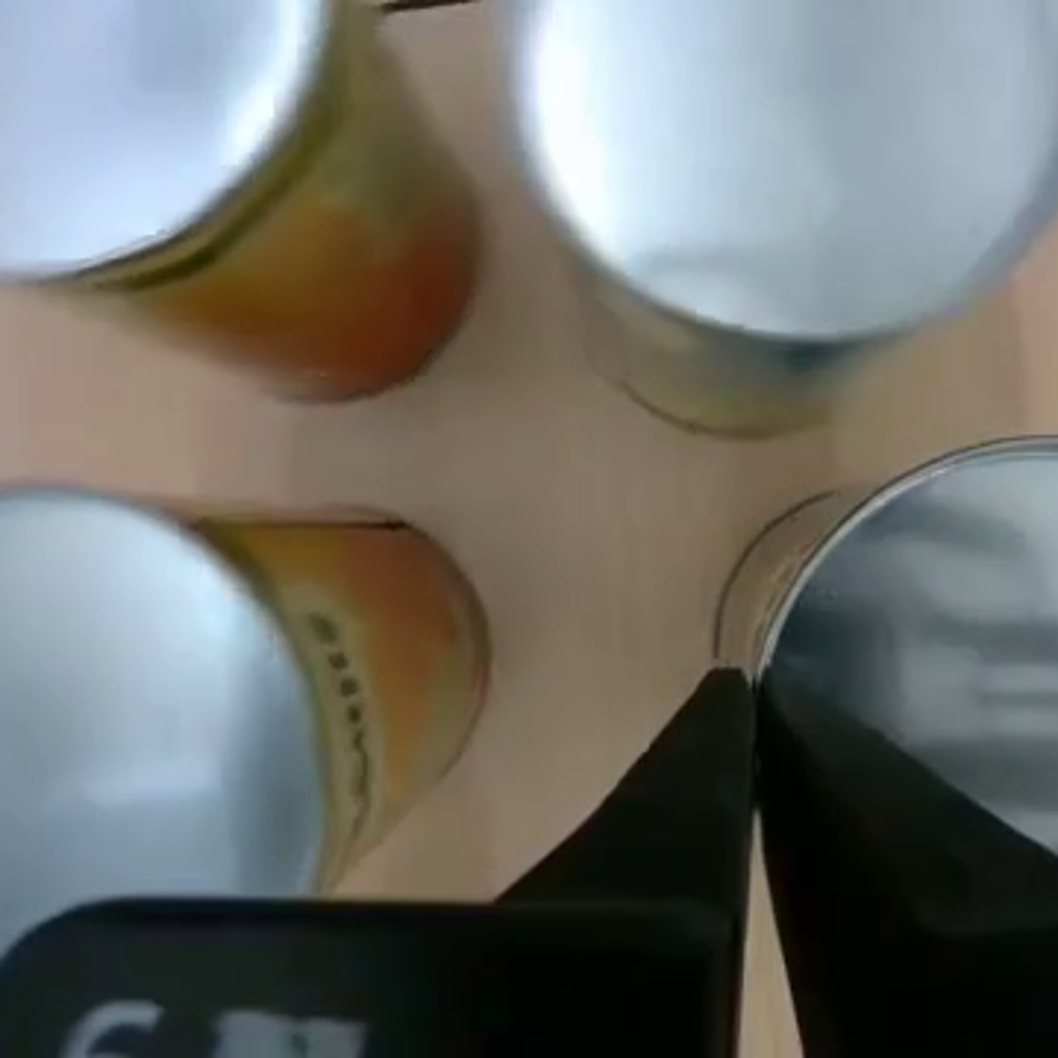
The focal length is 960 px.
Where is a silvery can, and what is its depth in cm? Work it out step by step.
Pixel: (803, 157)
Edge pixels: (556, 217), (1050, 217)
Apparent size = 1050 - 556 = 494 px
Real size ≈ 5.7 cm
Depth = focal length * real size / apparent size = 960 * 5.7 / 494 = 11.1 cm
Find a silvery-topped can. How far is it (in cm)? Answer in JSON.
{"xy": [163, 157], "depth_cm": 10.7}
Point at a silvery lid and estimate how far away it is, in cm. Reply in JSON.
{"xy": [19, 130], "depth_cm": 10.7}
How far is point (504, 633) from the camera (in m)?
0.25
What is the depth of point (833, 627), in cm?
12.9
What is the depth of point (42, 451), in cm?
24.8
